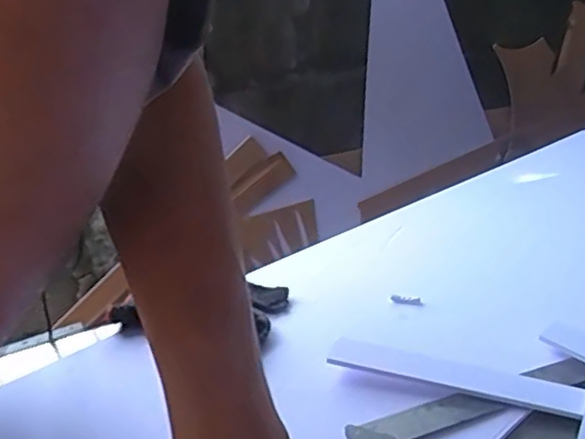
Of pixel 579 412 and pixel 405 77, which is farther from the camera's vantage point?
pixel 405 77

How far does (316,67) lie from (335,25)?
0.089 metres

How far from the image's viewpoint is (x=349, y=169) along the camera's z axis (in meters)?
1.296

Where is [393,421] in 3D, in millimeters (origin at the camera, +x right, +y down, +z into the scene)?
(68, 134, 409)

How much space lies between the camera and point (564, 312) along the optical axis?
1.610 ft

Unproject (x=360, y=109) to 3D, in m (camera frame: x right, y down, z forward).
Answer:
(0.143, -0.229, 1.265)

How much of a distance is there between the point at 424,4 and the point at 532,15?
316 mm

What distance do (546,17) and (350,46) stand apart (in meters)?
0.548

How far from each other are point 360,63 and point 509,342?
0.847m

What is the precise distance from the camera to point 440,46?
1283mm

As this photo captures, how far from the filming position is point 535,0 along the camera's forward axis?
137.5cm

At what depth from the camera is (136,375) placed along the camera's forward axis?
486mm

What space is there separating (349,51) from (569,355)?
2.879 feet

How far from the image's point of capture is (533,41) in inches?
55.06

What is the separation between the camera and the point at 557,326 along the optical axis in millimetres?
470

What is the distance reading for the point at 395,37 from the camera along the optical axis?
4.425ft

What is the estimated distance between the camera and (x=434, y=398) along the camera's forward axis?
43.3 cm

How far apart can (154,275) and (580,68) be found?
1414mm

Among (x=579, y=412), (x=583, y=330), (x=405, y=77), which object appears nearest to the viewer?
(x=579, y=412)

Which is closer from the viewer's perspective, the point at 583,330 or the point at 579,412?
the point at 579,412

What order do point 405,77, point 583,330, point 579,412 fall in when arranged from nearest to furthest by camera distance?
point 579,412 < point 583,330 < point 405,77

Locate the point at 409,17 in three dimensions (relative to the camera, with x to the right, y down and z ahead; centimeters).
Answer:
(25.7, -44.4, 131.2)
